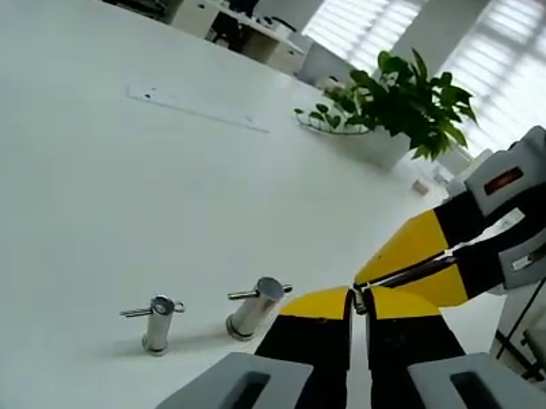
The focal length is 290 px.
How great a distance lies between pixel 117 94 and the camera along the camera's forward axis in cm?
37.6

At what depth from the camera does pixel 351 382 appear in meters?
0.221

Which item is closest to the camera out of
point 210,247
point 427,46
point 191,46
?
point 210,247

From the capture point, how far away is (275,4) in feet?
14.126

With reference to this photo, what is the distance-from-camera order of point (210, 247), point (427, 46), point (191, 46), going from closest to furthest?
point (210, 247) < point (191, 46) < point (427, 46)

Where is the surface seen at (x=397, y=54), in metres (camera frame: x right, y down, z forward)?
(1.222, -1.540, 2.441)

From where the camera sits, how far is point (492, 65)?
1.735 metres

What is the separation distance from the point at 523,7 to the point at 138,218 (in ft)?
10.497

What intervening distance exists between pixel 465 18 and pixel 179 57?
2.781m

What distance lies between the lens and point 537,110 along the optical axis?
146.1cm

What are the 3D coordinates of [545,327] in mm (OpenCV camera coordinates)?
(1644, 929, 1107)

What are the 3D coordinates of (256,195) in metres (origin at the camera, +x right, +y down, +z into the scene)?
(-0.022, -0.011, 0.388)

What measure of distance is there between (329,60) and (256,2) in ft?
7.231

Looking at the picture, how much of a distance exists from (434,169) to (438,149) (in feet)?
2.028

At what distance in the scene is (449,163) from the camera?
2083 mm

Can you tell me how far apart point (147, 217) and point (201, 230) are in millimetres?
58

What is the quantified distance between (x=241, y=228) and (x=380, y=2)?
12.112 ft

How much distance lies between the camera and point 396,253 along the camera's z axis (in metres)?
0.119

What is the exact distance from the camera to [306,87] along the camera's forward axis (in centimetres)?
121.2

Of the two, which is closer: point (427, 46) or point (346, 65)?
point (346, 65)

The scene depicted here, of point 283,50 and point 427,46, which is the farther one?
point 283,50

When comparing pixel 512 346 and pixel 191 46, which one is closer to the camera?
pixel 191 46

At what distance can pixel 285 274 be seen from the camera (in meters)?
0.302
